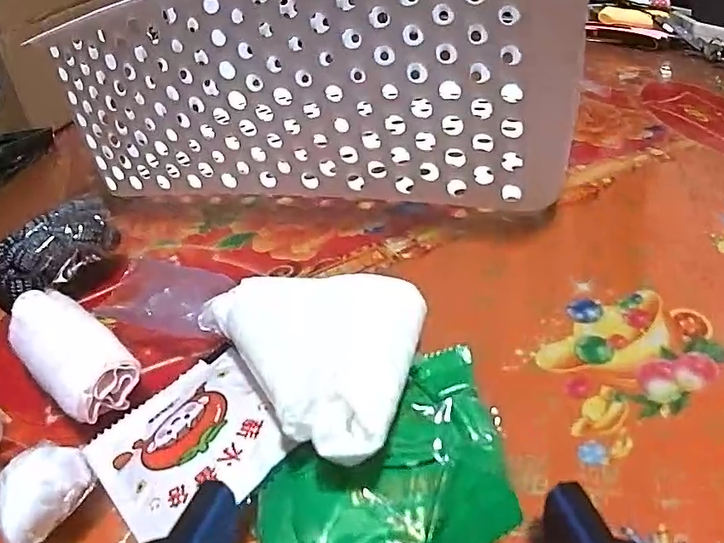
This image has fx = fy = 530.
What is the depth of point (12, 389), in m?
0.18
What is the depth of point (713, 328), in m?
0.17
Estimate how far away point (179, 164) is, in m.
0.24
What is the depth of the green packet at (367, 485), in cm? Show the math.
Physical span ≈ 6.4 cm
Endpoints: (257, 516), (503, 448)
Span in pixels = √((503 − 257)² + (516 − 448)²) = 255 px
Depth = focal length × physical span ÷ span in pixels = 530 × 6.4 ÷ 255 = 13.3 cm
